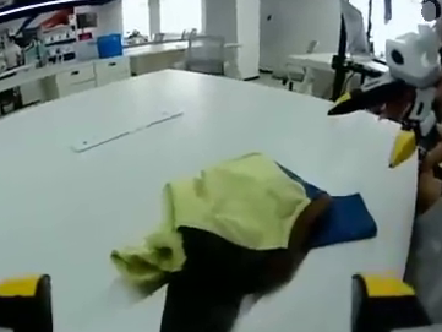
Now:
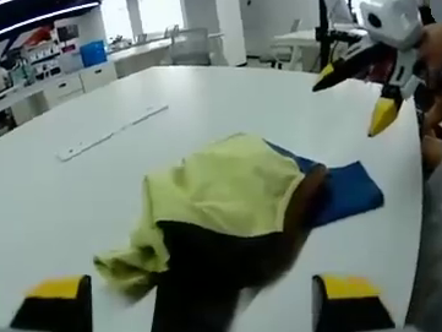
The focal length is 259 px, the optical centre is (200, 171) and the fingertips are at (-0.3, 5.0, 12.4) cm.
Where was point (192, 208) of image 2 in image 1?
[211, 218]
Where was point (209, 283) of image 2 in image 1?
[218, 286]
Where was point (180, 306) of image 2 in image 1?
[189, 304]
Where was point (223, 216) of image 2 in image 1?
[238, 228]
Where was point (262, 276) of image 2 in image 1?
[264, 285]
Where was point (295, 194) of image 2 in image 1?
[300, 216]
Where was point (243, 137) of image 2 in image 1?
[257, 157]
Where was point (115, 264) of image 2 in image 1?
[133, 259]
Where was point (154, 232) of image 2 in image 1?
[175, 235]
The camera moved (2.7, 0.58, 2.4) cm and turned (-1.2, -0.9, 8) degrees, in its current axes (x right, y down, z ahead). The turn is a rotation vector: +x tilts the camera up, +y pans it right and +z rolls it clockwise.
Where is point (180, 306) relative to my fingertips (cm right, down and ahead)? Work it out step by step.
Match in image 1: (189, 304)
Lens distortion: too large to triangulate
Estimated depth ≈ 19.1 cm
Right of the camera ≈ -1.6 cm
Down from the camera ≈ 11.1 cm
Offset = (right, down, depth) − fingertips = (-1.6, 11.1, 19.1) − (-0.3, 5.0, 12.4) = (-1.3, 6.1, 6.7) cm
Between the fingers? no
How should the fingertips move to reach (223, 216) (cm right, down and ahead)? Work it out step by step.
Match in image 1: (238, 228)
Lens distortion: small
Corrected for the turn = (238, 228) rotated by (1.2, 0.9, -8) degrees = (249, 216)
Parallax in x = 249 − 223 = 26 px
Pixels from centre = 249 − 200 = 49 px
Depth = (focal length × move right − pixels from centre × move ahead) ÷ parallax = (259 × 2.7 − 49 × 2.4) ÷ 26 = (699.3 − 117.6) ÷ 26 = 581.7 ÷ 26 = 22.4 cm
Right of the camera = (x − centre x) × depth ÷ focal length = (223 − 200) × 22.4 ÷ 259 = 2.0 cm
Down from the camera = (y − centre y) × depth ÷ focal length = (216 − 171) × 22.4 ÷ 259 = 3.9 cm
Offset = (right, down, depth) − fingertips = (2.0, 3.9, 22.4) − (-0.3, 5.0, 12.4) = (2.3, -1.1, 10.0) cm
Between the fingers? no
